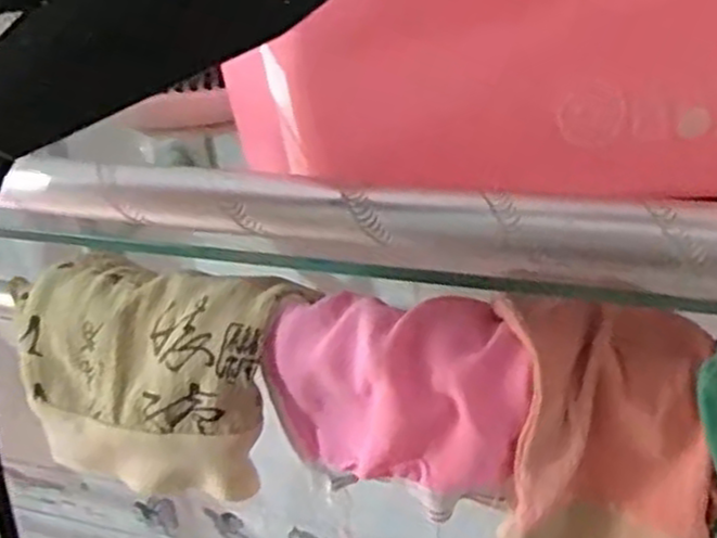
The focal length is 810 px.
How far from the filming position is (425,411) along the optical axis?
0.316 meters

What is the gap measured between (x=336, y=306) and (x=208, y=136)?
9.2cm

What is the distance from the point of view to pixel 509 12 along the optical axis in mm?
218

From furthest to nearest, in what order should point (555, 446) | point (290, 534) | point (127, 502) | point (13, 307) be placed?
point (127, 502)
point (290, 534)
point (13, 307)
point (555, 446)

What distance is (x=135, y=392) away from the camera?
347 millimetres

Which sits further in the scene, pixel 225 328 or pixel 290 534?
pixel 290 534

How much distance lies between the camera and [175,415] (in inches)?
13.49

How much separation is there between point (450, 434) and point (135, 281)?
0.156 meters

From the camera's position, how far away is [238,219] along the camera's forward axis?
238 mm

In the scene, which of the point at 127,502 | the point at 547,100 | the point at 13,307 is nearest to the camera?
the point at 547,100

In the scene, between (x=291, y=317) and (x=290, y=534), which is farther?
(x=290, y=534)

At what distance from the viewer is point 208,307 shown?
0.339 metres

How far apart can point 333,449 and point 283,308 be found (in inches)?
2.77

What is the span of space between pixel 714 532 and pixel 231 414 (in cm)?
19.6

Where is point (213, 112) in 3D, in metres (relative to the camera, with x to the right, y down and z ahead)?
(-0.061, -0.066, 0.339)

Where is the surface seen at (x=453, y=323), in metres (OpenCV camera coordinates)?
(0.038, 0.022, 0.317)

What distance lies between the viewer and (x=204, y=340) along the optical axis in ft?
1.098

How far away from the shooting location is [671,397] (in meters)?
0.285

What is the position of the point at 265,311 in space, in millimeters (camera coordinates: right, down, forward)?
(-39, 18, 337)

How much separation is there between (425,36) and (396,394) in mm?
145

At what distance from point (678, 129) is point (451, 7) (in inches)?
3.03

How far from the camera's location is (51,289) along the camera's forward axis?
36.7 centimetres

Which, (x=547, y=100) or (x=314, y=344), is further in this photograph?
(x=314, y=344)
